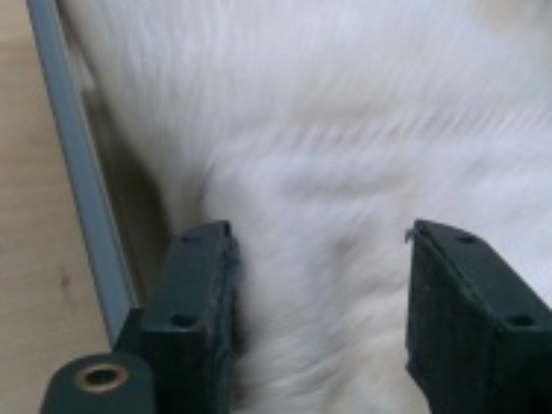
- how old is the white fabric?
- Can't tell from the photo.
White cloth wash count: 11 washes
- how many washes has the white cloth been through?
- The white cloth has been through 11 washes.
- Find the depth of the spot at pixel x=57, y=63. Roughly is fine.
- 12 centimeters
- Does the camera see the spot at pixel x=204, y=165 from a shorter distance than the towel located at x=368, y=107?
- Yes
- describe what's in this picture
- A soft white cloth lies in what looks like a grey-blue-edged container or drawer beside a light wood surface, with two dark gripper fingers in the foreground.
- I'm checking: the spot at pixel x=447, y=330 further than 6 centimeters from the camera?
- Yes
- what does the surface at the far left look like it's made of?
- It looks like light-coloured wood.
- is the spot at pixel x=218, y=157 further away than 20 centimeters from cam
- No
